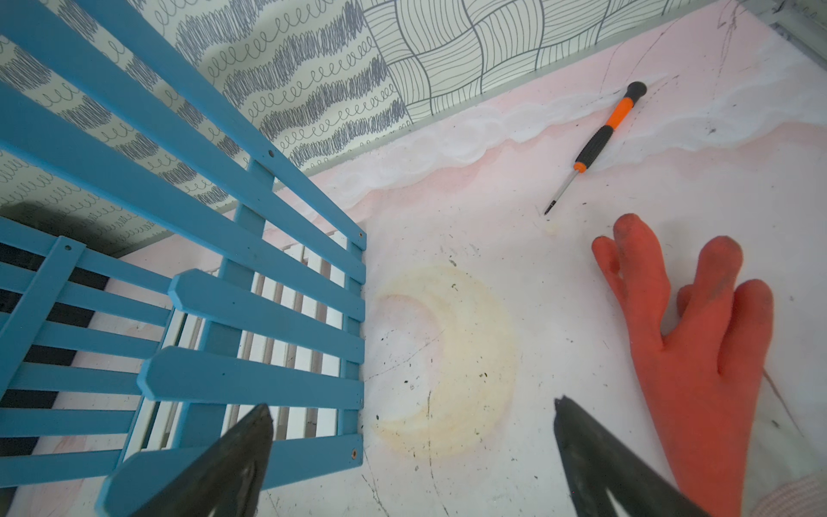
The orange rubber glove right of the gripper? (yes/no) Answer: yes
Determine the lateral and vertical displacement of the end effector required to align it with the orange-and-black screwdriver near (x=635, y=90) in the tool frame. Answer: right by 20.3 cm / up by 9.4 cm
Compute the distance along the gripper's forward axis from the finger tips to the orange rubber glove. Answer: 5.6 cm
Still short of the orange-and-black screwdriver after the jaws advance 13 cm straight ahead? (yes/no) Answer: yes
